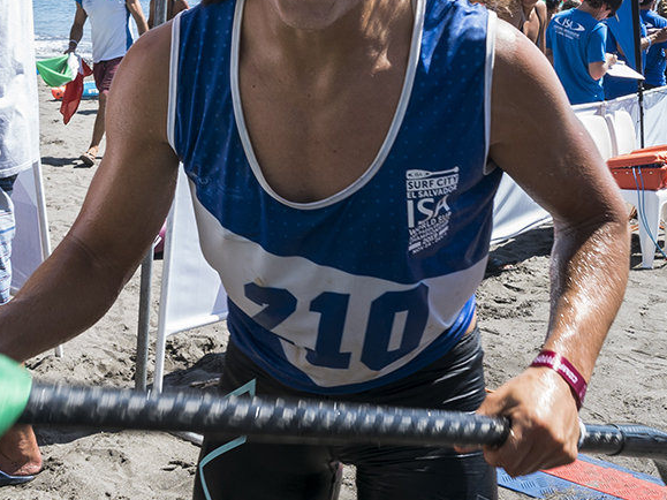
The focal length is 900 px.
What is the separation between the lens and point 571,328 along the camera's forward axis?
70.4 inches

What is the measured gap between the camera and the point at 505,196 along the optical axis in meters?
7.25

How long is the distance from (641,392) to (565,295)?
3.60 metres

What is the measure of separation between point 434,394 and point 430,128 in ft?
2.02

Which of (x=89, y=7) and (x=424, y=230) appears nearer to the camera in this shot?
(x=424, y=230)

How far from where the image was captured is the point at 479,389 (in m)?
2.23

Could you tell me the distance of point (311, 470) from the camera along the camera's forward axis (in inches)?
79.9

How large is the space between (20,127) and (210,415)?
7.56 feet

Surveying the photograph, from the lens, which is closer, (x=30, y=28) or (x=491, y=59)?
(x=491, y=59)

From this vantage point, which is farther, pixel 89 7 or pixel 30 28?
pixel 89 7

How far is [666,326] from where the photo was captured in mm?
6350

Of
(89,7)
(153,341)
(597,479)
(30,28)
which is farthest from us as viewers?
(89,7)

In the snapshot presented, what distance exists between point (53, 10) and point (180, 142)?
5222 centimetres

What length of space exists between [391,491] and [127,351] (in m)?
3.30

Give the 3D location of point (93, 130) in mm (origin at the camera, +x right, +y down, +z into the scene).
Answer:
(-2959, -1459, 10795)

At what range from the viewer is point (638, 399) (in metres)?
5.10

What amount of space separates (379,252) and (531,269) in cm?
571

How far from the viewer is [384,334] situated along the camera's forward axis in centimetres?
196

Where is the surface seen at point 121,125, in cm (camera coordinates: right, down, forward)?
(-47, -27, 194)

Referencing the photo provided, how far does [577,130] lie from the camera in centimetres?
194

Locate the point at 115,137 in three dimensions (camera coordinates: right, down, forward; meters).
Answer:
(-0.49, -0.25, 1.96)

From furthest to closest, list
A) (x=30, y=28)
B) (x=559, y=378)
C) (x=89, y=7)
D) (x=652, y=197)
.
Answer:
(x=89, y=7) > (x=652, y=197) > (x=30, y=28) > (x=559, y=378)

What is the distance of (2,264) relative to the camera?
10.3ft
